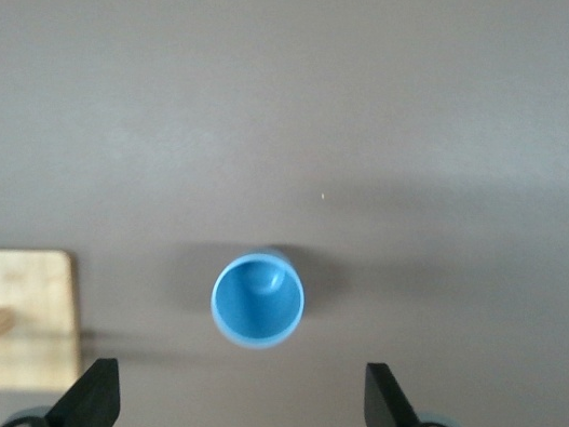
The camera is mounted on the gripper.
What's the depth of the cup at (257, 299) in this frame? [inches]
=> Close to 17.3 inches.
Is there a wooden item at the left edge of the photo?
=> Yes, there is
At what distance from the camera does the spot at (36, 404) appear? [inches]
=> It's about 18.2 inches away.
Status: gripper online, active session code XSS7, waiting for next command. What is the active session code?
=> XSS7
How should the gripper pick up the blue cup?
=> Grip it gently by its sides or rim so it doesn't tip over.
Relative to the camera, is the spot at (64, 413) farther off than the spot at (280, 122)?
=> no
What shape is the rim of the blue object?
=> Round
